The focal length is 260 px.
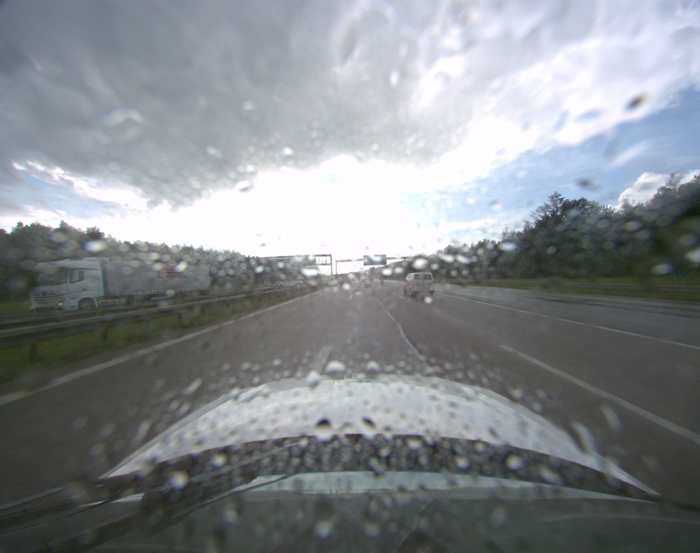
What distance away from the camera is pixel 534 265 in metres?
39.6

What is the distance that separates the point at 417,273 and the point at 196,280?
84.5 ft

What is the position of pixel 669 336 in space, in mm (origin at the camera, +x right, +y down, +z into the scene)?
(7297, 1400, 6068)

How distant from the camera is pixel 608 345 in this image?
212 inches

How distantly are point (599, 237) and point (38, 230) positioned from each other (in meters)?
88.2

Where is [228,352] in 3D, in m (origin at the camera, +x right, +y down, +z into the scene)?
(-2.64, 1.60, 5.48)

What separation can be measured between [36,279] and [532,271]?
244 ft

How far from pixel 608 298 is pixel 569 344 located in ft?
45.8

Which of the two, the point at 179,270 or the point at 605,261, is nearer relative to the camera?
the point at 179,270

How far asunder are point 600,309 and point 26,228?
68.5 m

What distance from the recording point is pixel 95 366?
467 cm

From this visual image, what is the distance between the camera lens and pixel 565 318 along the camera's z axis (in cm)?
871

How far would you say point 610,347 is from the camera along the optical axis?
5.28m

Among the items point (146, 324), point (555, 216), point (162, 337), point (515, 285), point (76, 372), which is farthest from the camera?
point (555, 216)

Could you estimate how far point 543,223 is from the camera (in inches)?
1571

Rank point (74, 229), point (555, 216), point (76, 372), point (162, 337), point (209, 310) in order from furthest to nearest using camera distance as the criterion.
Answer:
1. point (74, 229)
2. point (555, 216)
3. point (209, 310)
4. point (162, 337)
5. point (76, 372)

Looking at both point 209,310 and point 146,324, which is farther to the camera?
point 209,310

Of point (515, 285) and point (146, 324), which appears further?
point (515, 285)

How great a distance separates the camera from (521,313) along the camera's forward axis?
9.74m

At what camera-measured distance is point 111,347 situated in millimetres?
5854

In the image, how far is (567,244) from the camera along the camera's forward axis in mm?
39971

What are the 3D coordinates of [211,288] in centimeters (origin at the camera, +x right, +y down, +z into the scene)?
(-1840, 168, 3347)

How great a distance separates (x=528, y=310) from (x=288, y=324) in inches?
368
